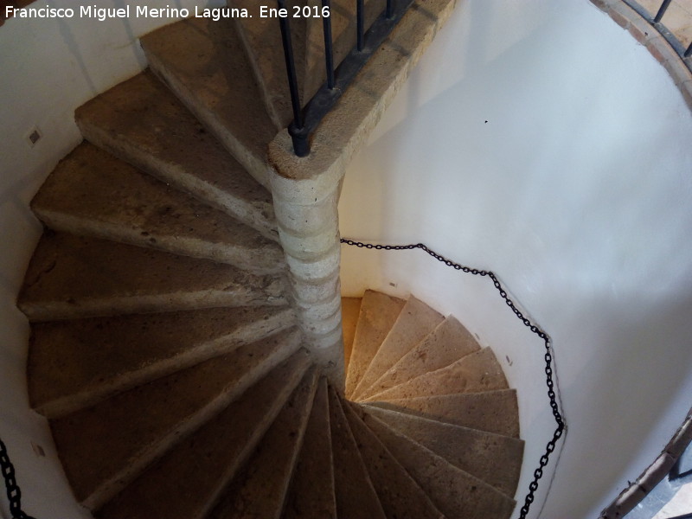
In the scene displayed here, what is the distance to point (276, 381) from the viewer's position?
339 cm

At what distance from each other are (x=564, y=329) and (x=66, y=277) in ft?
11.0

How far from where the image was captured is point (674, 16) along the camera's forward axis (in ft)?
9.25

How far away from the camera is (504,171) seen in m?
3.96

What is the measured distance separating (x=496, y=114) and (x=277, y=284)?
1950 millimetres

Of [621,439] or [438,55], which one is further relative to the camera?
[438,55]

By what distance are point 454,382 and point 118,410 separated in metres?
3.29

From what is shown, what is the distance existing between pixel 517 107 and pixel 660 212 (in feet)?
3.96

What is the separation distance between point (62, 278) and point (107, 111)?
1045 mm

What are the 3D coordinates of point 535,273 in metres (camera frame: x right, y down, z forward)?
(1.51, 0.11, 4.16)

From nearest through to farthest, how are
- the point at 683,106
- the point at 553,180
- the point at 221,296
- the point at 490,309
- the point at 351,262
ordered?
1. the point at 683,106
2. the point at 221,296
3. the point at 553,180
4. the point at 490,309
5. the point at 351,262

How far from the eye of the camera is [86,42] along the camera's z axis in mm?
3027

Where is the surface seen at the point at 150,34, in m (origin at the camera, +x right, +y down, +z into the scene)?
(-1.24, -1.42, 3.30)

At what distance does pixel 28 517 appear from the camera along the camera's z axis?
75.6 inches

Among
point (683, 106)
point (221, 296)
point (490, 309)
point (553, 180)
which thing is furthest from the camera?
point (490, 309)

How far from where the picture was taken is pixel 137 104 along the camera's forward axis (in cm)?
323

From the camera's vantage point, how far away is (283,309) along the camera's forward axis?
3248 mm

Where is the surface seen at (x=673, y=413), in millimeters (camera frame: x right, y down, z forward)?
(1403, 658, 2236)

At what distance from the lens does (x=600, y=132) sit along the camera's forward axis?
3.10m

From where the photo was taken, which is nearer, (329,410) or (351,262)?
(329,410)

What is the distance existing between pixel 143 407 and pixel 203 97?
1.80m

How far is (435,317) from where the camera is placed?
5.88 m

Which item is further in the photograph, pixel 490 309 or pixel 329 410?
pixel 490 309
